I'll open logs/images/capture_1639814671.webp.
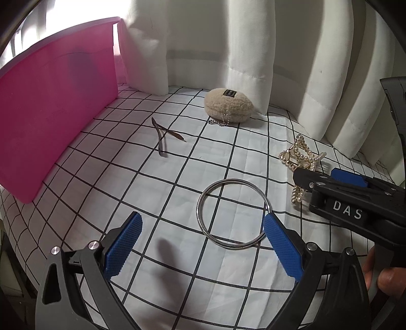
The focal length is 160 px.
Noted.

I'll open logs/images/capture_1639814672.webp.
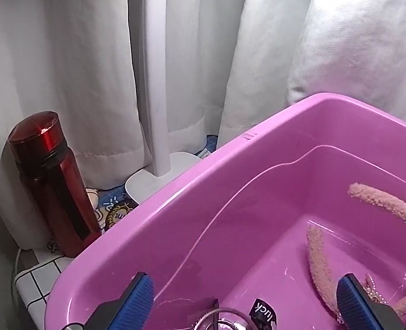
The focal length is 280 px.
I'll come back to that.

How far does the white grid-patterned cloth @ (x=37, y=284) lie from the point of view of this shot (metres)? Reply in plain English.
About 0.284 m from the camera.
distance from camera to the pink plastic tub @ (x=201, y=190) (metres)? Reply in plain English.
I'd estimate 0.173 m.
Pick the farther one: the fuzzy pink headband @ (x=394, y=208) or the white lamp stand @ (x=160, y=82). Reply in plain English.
It's the white lamp stand.
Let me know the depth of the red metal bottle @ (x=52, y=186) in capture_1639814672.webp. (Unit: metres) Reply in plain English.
Approximately 0.267 m.
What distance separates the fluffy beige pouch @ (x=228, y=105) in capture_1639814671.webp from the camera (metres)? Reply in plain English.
0.197 m or so.
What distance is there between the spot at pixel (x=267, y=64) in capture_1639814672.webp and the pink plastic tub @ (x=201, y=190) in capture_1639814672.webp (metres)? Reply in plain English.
I get 0.278 m.
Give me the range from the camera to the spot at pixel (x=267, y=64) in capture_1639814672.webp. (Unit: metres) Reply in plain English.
Close to 0.377 m.
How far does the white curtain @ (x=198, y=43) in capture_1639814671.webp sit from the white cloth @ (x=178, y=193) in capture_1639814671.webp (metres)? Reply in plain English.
My estimate is 0.280 m.
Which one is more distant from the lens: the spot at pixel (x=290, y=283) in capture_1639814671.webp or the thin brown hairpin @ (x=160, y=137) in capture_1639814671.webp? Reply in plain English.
The thin brown hairpin @ (x=160, y=137) in capture_1639814671.webp.
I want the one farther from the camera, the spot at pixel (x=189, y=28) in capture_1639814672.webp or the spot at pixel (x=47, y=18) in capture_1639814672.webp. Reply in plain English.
The spot at pixel (x=189, y=28) in capture_1639814672.webp, it's more distant.
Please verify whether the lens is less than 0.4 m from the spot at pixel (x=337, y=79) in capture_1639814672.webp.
yes
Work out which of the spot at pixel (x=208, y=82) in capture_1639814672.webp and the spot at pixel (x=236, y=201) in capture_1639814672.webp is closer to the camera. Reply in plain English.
Should be the spot at pixel (x=236, y=201) in capture_1639814672.webp.
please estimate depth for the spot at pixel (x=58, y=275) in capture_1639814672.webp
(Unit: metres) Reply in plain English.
The camera is 0.303 m from the spot at pixel (x=58, y=275) in capture_1639814672.webp.
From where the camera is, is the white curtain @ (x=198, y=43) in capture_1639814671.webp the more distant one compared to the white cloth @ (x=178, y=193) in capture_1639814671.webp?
yes
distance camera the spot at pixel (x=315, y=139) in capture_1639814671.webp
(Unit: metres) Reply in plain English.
Close to 0.217 m.
